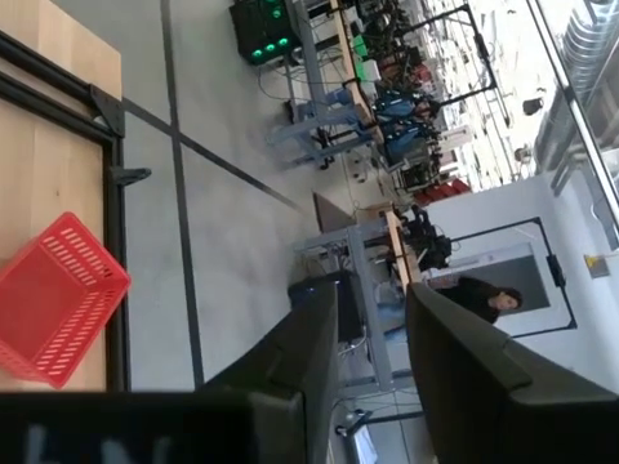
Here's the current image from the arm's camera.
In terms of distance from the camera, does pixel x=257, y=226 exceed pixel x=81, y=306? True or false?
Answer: True
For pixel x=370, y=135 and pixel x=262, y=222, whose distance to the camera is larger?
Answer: Pixel x=370, y=135
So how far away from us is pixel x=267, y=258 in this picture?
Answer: Approx. 2.78 m
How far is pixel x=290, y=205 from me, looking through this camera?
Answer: Approx. 3.38 m
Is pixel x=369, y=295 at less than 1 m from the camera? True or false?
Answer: False
